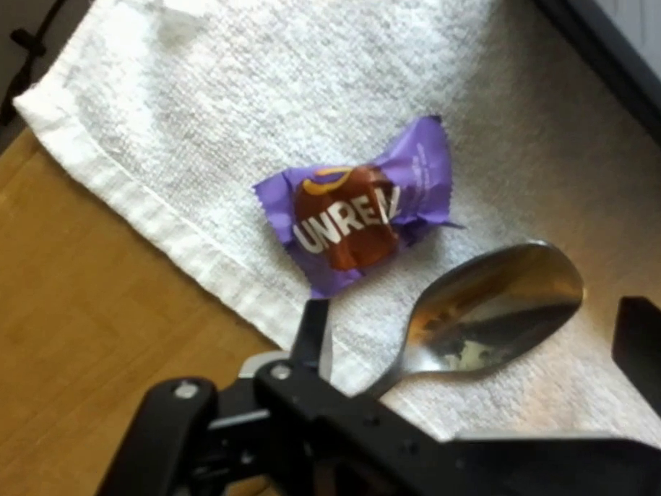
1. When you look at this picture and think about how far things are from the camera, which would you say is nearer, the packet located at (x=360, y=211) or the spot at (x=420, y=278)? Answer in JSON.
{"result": "packet located at (x=360, y=211)"}
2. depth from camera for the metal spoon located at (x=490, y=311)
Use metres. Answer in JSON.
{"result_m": 0.167}
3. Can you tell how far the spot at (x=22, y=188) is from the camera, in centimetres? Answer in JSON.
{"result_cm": 20.3}
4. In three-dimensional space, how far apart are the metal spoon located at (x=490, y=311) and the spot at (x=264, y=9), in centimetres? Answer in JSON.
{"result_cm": 12.4}
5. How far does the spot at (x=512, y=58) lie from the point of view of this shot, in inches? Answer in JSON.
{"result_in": 6.7}
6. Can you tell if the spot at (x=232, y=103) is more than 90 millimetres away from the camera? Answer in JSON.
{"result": true}
